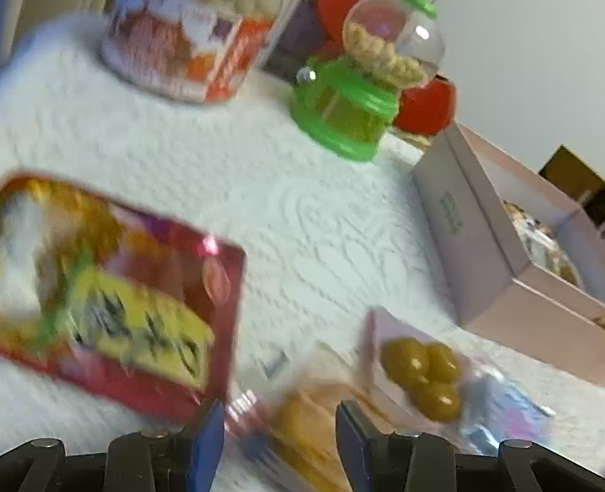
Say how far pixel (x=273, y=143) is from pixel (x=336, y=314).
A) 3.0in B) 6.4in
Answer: B
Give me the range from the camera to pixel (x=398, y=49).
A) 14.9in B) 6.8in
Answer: A
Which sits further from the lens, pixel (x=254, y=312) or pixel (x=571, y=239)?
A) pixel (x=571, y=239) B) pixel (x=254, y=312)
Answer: A
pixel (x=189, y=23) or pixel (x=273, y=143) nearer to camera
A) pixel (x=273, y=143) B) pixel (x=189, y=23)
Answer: B
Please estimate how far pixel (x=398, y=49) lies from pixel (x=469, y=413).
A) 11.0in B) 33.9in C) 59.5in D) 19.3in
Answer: A
